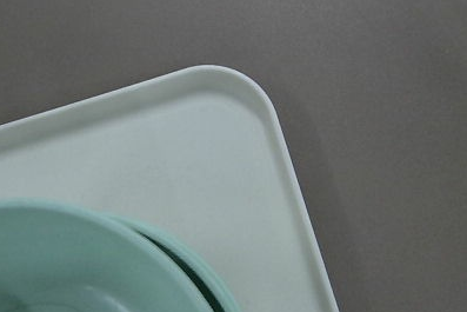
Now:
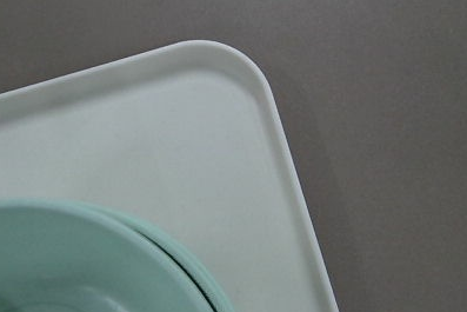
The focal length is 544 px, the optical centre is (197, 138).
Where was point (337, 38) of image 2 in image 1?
[338, 60]
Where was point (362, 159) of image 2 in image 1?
[364, 175]
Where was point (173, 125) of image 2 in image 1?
[184, 145]
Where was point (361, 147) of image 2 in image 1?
[363, 164]
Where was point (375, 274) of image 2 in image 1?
[377, 285]
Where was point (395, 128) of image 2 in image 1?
[395, 145]
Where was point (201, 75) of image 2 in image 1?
[210, 98]
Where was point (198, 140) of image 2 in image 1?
[208, 159]
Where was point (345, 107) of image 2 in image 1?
[346, 126]
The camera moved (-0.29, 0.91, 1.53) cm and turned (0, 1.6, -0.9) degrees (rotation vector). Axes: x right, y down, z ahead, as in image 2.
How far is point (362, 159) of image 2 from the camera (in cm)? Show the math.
Match in image 1: (364, 175)
Lens distortion: small
Without the rotation = (364, 175) rotated by (0, -1.6, 0.9) degrees = (347, 177)
Shift in y = 177 - 159 = 18 px
Pixels from centre = 177 - 138 = 39 px
Depth = (focal length * move down - pixels from centre * move ahead) / shift = (544 * 0.91 - 39 * 1.53) / 18 = (495.04 - 59.67) / 18 = 435.37 / 18 = 24.2 cm
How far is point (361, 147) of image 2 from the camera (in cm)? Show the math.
Match in image 1: (363, 164)
Lens distortion: small
Without the rotation = (363, 164) rotated by (0, -1.6, 0.9) degrees = (346, 166)
Shift in y = 166 - 147 = 19 px
Pixels from centre = 166 - 138 = 28 px
Depth = (focal length * move down - pixels from centre * move ahead) / shift = (544 * 0.91 - 28 * 1.53) / 19 = (495.04 - 42.84) / 19 = 452.2 / 19 = 23.8 cm
